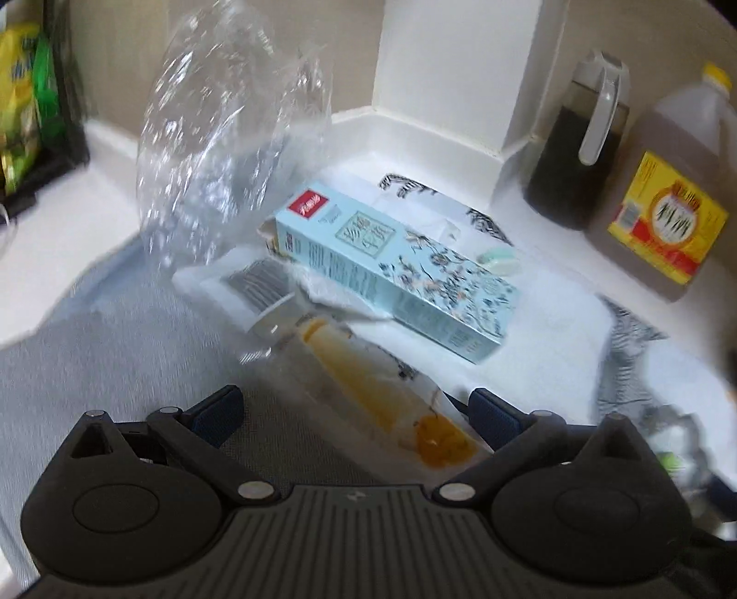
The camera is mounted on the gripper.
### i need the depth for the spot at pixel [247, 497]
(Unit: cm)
5.7

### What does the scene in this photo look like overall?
A black two-fingered gripper reaches over a pale countertop with grey and white cloths on it. A clear plastic package with orange markings lies near a pale blue carton. Behind them are a dark liquid dispenser and a big jug with a yellow and red label.

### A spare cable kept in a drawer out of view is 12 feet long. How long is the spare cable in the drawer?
12 feet

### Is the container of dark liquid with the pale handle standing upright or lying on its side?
It is standing upright.

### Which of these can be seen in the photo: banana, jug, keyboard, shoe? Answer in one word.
Jug

